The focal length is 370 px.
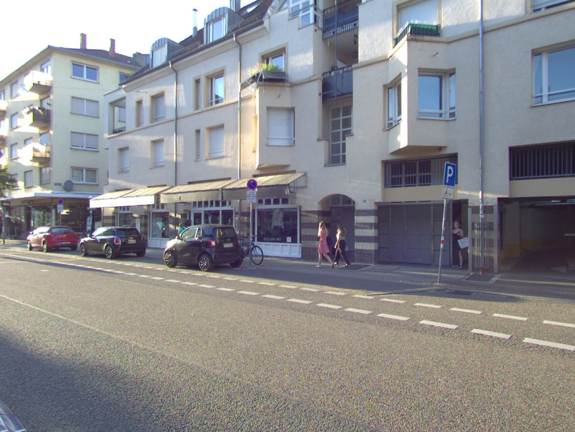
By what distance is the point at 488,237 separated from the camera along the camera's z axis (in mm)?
11421

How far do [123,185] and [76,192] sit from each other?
11.5 m

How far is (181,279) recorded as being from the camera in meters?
10.6

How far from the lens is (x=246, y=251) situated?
47.6 feet

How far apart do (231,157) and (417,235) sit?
9.46 metres

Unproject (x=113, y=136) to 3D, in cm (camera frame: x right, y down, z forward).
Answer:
(-1216, -541, 2558)

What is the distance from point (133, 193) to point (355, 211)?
16.0 m

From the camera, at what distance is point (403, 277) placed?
11.1 m

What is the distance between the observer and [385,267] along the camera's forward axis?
43.3ft

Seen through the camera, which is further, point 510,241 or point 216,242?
point 510,241

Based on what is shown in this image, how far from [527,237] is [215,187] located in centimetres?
1562

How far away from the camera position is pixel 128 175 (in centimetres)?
2420

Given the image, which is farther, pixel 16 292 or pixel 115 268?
pixel 115 268

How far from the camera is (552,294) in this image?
8.46 m

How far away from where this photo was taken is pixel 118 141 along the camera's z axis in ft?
82.4

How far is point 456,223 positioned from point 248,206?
9033mm

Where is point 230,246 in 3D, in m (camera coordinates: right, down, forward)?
(-2.00, 1.02, 12.90)

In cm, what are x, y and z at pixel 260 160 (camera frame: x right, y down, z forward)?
(-117, -233, 1597)

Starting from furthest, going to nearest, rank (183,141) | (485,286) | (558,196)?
(183,141), (558,196), (485,286)

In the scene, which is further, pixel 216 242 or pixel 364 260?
pixel 364 260

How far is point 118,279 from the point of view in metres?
10.1

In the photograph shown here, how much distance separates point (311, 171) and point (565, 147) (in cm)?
856

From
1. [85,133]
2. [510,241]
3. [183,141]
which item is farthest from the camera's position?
[85,133]
